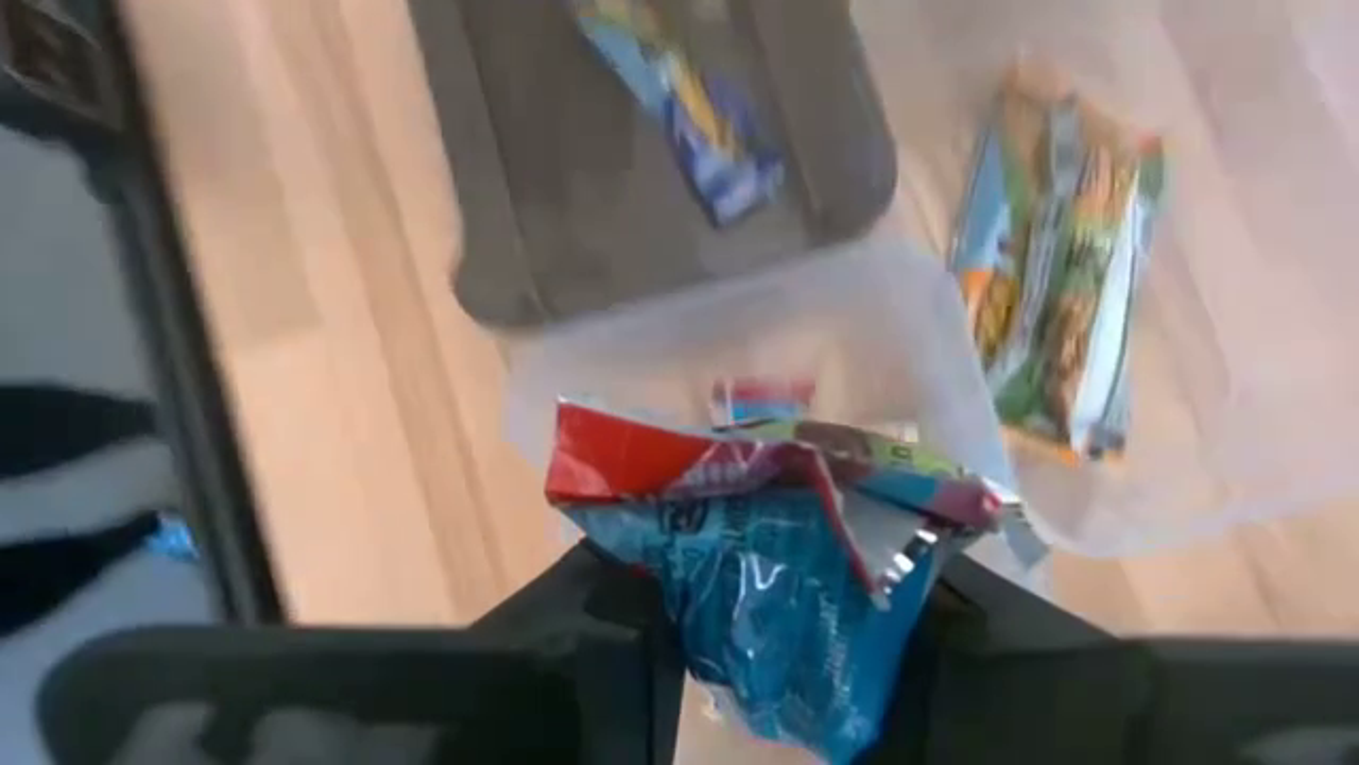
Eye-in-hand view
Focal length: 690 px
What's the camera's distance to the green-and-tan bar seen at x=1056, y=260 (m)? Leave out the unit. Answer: 0.241
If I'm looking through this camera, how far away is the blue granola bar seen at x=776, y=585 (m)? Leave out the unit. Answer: 0.065
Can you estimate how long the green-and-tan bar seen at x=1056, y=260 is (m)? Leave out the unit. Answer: 0.130
